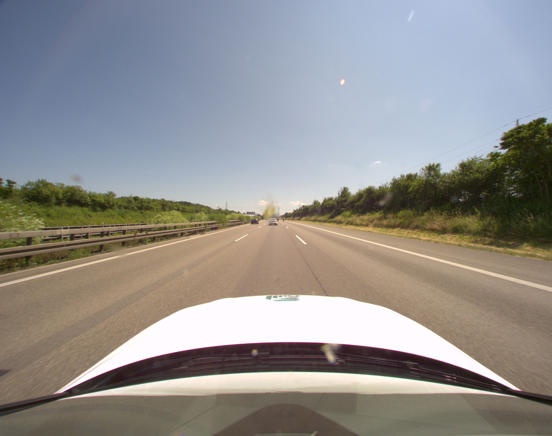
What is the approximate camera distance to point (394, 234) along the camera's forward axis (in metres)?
17.0

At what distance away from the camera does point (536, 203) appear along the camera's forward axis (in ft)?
38.6

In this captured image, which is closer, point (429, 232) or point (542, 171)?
point (542, 171)

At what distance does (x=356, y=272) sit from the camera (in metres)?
5.64

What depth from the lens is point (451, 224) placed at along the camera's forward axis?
50.1ft

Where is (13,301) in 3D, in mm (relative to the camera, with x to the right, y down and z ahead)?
(-5115, 1615, 3968)

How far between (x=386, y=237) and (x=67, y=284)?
16.2 meters

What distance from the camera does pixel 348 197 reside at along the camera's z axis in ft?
161

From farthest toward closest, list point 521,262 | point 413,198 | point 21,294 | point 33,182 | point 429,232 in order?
1. point 33,182
2. point 413,198
3. point 429,232
4. point 521,262
5. point 21,294

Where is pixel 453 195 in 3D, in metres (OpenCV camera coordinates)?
(16.80, -2.05, 20.02)

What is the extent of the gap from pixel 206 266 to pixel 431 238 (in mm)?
13568

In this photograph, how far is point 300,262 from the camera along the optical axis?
6.92m

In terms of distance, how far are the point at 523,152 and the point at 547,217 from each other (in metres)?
4.38

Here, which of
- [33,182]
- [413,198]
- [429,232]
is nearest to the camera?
[429,232]

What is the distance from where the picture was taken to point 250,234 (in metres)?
20.0

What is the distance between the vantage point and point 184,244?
12.9 m

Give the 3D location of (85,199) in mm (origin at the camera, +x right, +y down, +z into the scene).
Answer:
(-34012, -2945, 36154)

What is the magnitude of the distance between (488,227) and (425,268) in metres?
10.7

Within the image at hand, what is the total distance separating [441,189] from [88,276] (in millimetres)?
26902

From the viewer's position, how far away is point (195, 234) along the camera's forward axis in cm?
2006

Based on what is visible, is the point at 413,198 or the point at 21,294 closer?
the point at 21,294

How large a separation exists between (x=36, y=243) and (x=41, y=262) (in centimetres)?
119
